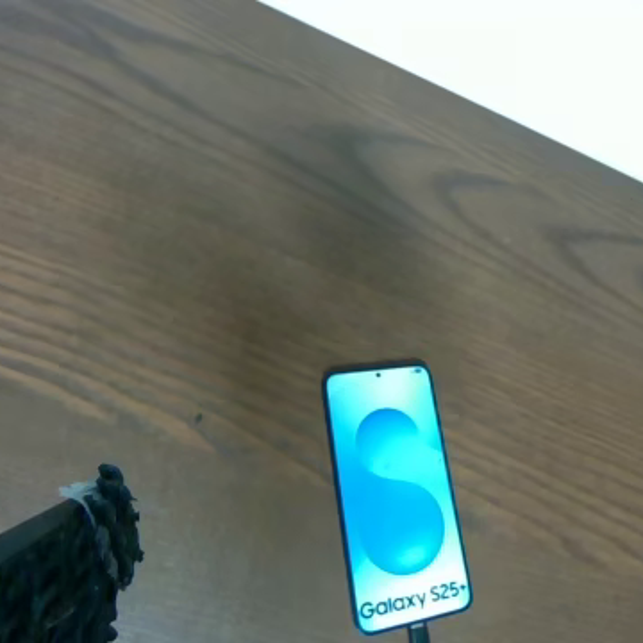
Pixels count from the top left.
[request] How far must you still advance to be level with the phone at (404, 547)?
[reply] 0.188 m
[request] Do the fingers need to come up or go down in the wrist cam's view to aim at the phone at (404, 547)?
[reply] Down
